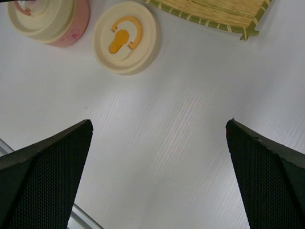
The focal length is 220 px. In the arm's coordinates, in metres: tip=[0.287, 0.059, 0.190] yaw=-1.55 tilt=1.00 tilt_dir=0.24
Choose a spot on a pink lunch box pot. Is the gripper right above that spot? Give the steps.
Pink lunch box pot: at (66, 27)
Spot straight below the gripper: (200, 119)
Error right in the image ≈ -0.204 m
Error up in the image ≈ 0.144 m
Image right, in the arm's axes = (cos(yaw), sin(yaw)) = (cos(-1.55), sin(-1.55)) = (0.021, -1.000)
Image up, in the arm's axes = (-sin(yaw), cos(yaw)) = (1.000, 0.021)
Move = error right × image right + error up × image up = -0.204 × (0.021, -1.000) + 0.144 × (1.000, 0.021) = (0.140, 0.207) m
New position = tip + move = (0.287, 0.059) + (0.140, 0.207) = (0.427, 0.266) m
Length of the move = √(0.140² + 0.207²) = 0.250 m
Lined up (within 0.02 m)? 0.250 ≥ 0.02, so no
